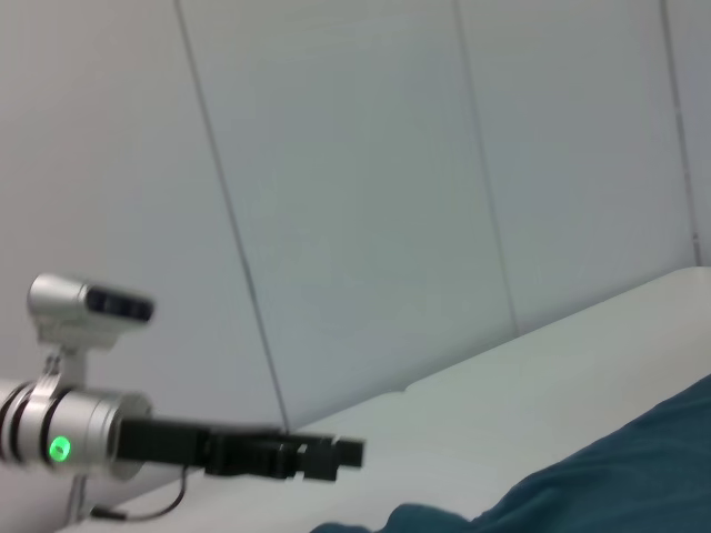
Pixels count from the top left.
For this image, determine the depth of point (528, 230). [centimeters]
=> 103.7 centimetres.
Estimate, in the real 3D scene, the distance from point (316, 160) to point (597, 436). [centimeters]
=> 47.5 centimetres.
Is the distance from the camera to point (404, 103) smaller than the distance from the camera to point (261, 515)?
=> No.
